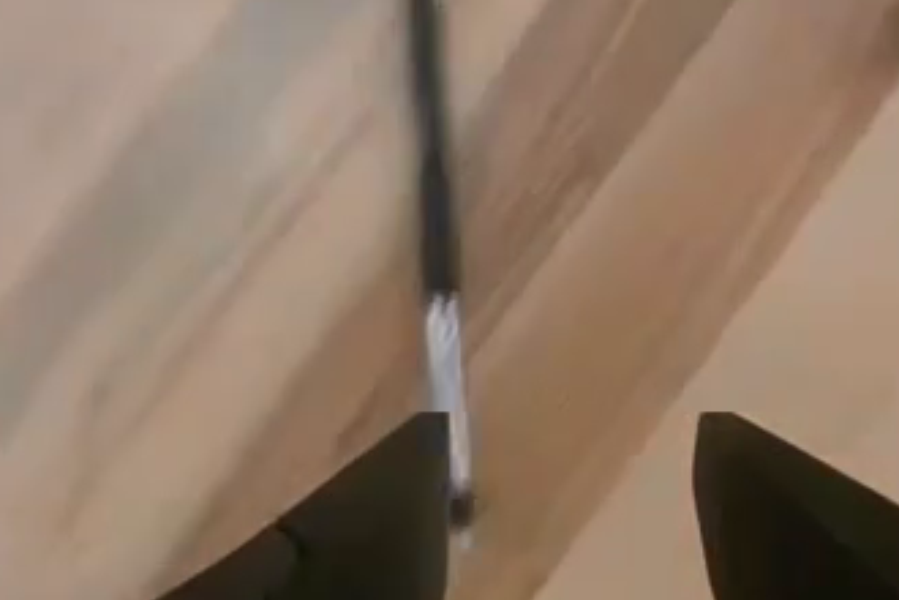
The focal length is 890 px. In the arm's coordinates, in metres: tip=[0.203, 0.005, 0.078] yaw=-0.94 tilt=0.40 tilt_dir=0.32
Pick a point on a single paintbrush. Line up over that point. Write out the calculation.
Single paintbrush: pixel (437, 211)
Where the gripper would land: (504, 398)
Offset right in the picture ≈ -0.015 m
Offset up in the picture ≈ 0.041 m
Picture right, in the arm's axes = (cos(yaw), sin(yaw)) = (cos(-0.94), sin(-0.94)) = (0.590, -0.808)
Picture up, in the arm's axes = (-sin(yaw), cos(yaw)) = (0.808, 0.590)
Move = offset right · picture right + offset up · picture up = -0.015 · (0.590, -0.808) + 0.041 · (0.808, 0.590) = (0.024, 0.036) m
New position = tip + move = (0.203, 0.005) + (0.024, 0.036) = (0.227, 0.041) m
Distance to move = √(0.024² + 0.036²) = 0.043 m
Already lined up (within 0.02 m)? 0.043 ≥ 0.02, so no
